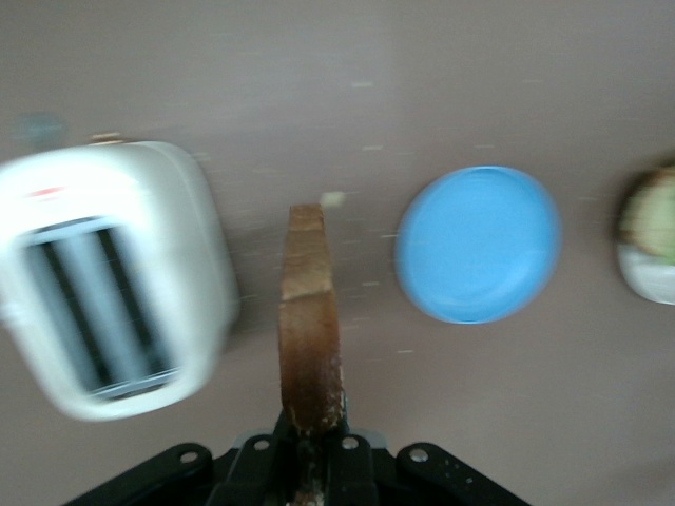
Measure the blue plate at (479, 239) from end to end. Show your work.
Real size ≈ 19.8 cm
Endpoints: (478, 167), (478, 323)
Size in pixels = 323 - 167 = 156 px
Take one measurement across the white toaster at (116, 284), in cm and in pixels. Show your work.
Real size ≈ 21.7 cm
Endpoints: (88, 146), (142, 412)
Size in pixels = sqrt((142 - 88)^2 + (412 - 146)^2) = 271 px
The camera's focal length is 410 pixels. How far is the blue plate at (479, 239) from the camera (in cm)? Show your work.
Distance = focal length * real size / size in pixels = 410 * 19.8 / 156 = 52.0 cm
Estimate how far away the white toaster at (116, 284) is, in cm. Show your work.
Distance = focal length * real size / size in pixels = 410 * 21.7 / 271 = 32.8 cm
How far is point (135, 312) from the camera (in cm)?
33.8
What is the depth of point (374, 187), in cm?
48.5
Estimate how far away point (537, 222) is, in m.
0.510
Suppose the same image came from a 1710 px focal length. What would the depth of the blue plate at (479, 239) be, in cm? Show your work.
Distance = focal length * real size / size in pixels = 1710 * 19.8 / 156 = 217.0 cm
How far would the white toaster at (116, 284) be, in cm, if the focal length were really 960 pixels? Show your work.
Distance = focal length * real size / size in pixels = 960 * 21.7 / 271 = 76.9 cm
